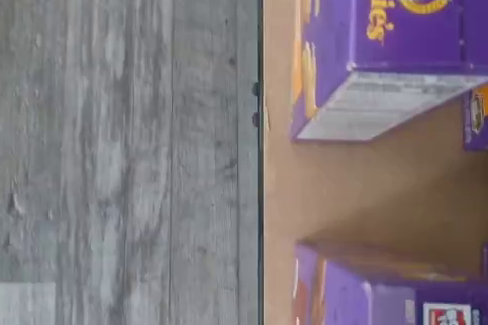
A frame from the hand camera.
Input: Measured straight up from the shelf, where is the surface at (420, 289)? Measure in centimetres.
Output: 20.2 centimetres
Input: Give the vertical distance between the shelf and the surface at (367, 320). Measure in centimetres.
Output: 20.0 centimetres
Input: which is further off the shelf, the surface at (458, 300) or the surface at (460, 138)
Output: the surface at (458, 300)
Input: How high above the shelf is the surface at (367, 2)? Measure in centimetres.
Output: 20.0 centimetres
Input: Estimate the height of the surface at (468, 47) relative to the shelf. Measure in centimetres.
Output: 20.0 centimetres
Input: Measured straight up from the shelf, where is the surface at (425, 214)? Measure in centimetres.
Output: 0.0 centimetres
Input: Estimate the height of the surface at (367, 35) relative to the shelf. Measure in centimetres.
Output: 20.0 centimetres
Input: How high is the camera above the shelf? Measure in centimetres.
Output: 36.7 centimetres
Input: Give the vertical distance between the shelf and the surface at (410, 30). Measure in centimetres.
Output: 20.1 centimetres
